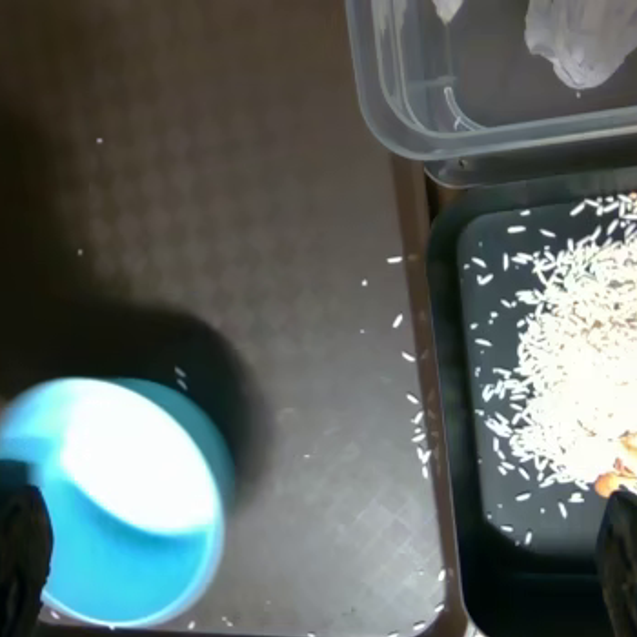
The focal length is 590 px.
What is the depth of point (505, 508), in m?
0.266
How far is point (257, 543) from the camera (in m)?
0.304
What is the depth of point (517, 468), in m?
0.262
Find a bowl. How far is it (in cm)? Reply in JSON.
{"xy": [117, 443], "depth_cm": 29.8}
